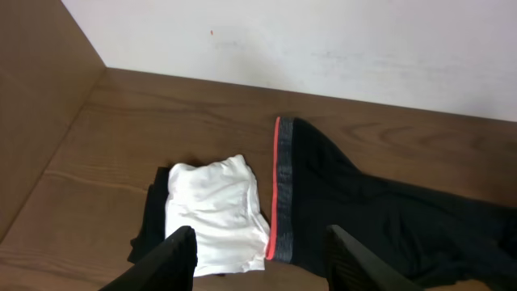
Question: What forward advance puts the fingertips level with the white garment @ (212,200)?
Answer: About 13.8 inches, forward only.

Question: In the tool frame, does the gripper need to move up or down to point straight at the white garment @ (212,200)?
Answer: It's down in the gripper's frame.

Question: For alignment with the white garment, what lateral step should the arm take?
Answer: My estimate is 3.7 inches left.

